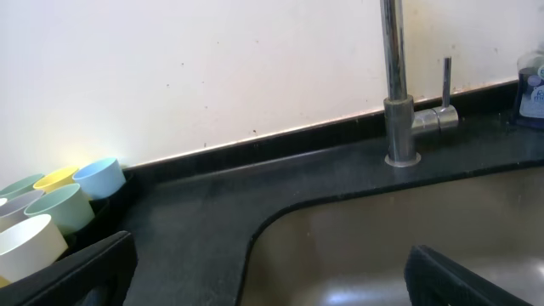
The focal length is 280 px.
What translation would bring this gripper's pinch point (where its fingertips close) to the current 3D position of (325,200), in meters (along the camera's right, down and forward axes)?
(0.076, 0.027, 0.289)

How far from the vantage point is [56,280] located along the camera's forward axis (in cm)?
6.6

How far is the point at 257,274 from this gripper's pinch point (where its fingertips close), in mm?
259

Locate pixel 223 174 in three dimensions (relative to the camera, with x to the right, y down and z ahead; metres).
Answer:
(-0.091, 0.037, 0.541)

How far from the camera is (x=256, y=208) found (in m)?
0.417

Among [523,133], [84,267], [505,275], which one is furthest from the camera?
[523,133]

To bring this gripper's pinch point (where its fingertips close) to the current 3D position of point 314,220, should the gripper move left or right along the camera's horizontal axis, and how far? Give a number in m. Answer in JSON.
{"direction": "right", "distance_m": 0.061}

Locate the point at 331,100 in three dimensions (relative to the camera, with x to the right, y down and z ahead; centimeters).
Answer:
(10.6, -9.7, 49.1)

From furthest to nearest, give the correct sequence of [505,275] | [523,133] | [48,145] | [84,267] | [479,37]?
[48,145]
[479,37]
[523,133]
[505,275]
[84,267]

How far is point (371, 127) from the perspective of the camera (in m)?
0.491

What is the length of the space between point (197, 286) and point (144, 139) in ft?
1.106

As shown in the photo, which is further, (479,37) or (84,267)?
(479,37)

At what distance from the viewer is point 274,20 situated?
1.454ft

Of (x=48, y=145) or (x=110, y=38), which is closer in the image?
(x=110, y=38)

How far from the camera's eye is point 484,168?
35.7cm

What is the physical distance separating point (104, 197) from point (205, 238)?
0.238 meters

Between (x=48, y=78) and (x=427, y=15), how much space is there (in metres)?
0.663

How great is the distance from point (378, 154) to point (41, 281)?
0.454 meters

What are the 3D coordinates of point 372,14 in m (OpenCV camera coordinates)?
(0.158, -0.220, 0.430)

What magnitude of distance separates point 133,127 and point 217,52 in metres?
0.223

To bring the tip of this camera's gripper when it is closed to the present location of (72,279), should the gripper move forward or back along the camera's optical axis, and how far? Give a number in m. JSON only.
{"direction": "back", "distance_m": 0.030}

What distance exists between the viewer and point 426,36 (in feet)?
1.460

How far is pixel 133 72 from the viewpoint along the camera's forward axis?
1.620ft

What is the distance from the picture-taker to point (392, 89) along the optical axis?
385 mm

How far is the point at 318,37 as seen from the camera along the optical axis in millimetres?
450

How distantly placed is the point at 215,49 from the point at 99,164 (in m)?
0.314

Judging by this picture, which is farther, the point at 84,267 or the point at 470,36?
the point at 470,36
